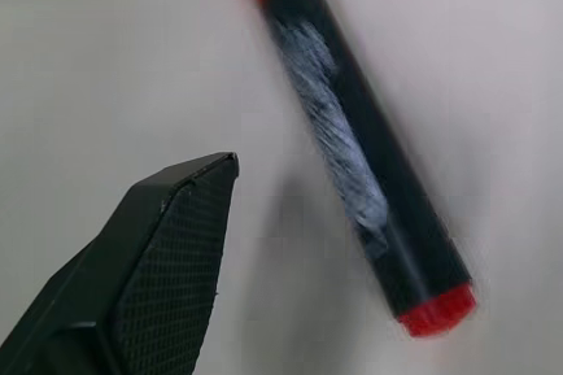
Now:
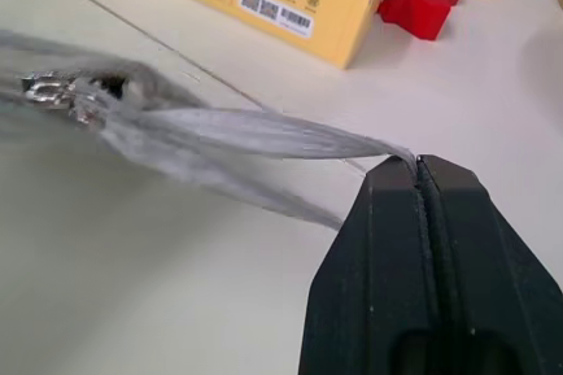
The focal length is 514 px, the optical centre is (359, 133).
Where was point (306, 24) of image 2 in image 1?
out of view
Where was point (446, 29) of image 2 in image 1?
out of view
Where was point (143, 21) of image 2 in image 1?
out of view
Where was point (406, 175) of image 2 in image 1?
on the gripper
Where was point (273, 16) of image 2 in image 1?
out of view
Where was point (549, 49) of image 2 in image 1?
out of view
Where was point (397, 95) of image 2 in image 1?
out of view
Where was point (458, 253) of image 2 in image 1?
on the gripper
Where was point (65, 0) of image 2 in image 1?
out of view
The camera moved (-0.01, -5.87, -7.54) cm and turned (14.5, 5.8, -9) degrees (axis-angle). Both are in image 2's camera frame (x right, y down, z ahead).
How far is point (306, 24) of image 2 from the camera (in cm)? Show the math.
Same point in image 1: out of view, so can't triangulate
Estimated depth ≈ 31.2 cm
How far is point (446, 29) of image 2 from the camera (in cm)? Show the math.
Same point in image 1: out of view, so can't triangulate
Estimated depth ≈ 40.0 cm
